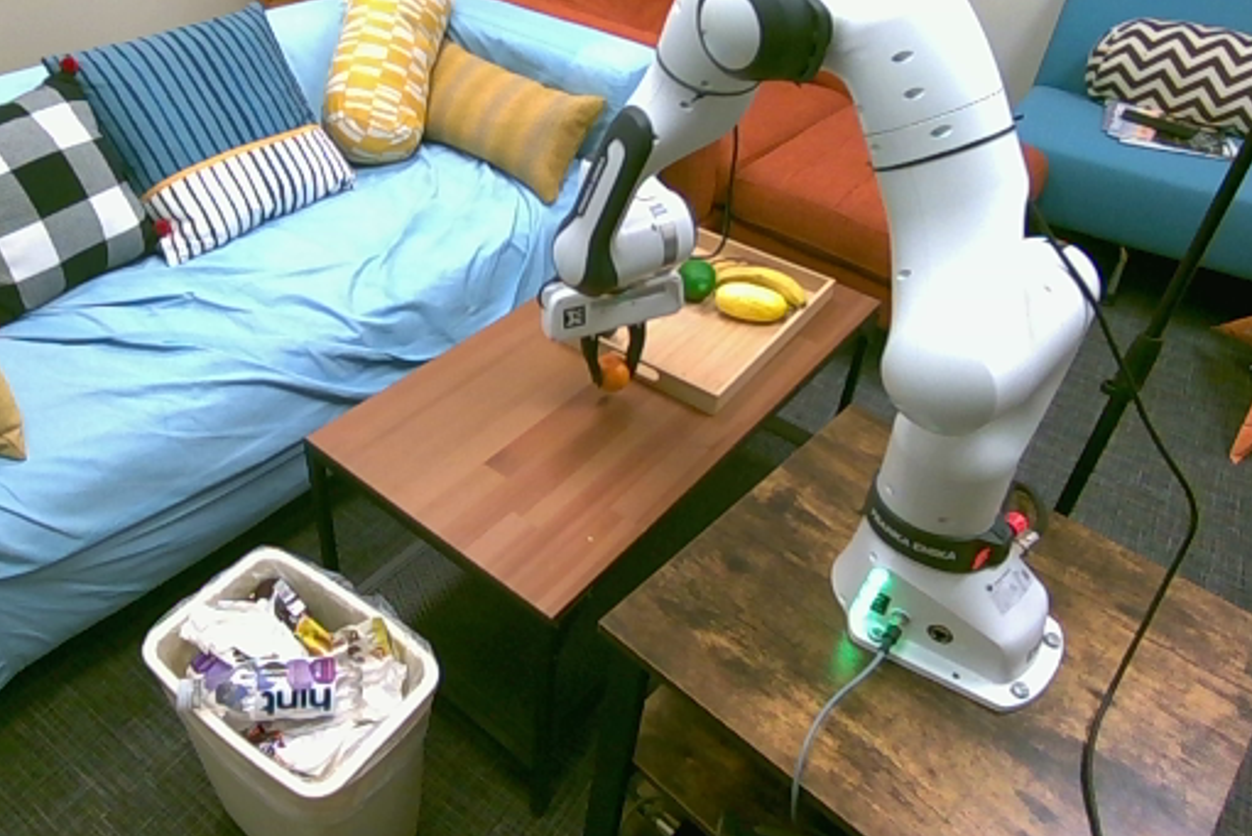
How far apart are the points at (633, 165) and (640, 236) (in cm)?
12.7
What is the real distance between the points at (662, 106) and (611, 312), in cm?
38.5
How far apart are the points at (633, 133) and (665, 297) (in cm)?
37.2
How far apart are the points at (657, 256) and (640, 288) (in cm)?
17.4
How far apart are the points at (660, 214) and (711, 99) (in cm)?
20.2
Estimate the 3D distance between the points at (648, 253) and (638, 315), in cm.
21.1
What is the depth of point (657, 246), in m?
1.133
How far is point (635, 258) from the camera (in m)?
1.120
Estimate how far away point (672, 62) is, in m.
0.969
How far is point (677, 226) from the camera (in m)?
1.143
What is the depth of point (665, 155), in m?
1.004
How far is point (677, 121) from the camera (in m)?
0.982
